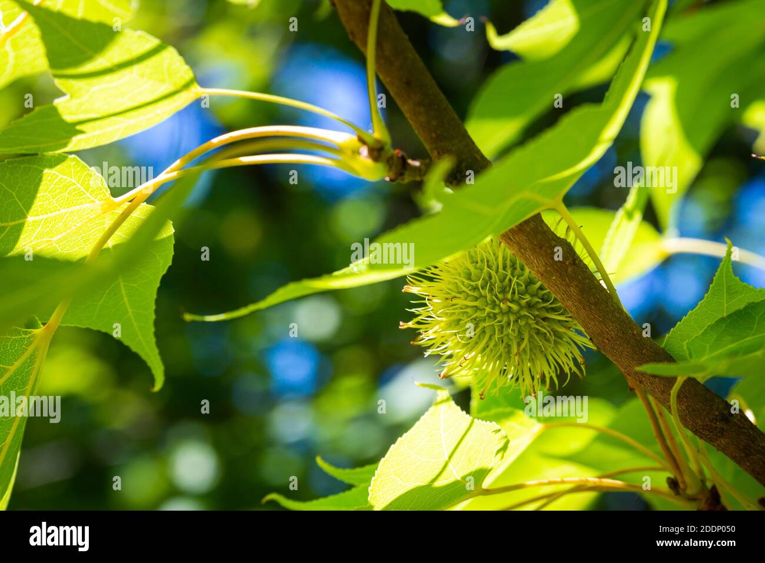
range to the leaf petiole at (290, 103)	18.3 cm
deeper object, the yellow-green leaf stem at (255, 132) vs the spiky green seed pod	the spiky green seed pod
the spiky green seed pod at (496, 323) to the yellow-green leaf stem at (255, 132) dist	6.8 cm
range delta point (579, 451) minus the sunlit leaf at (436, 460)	5.1 cm
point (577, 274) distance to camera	17.9 cm
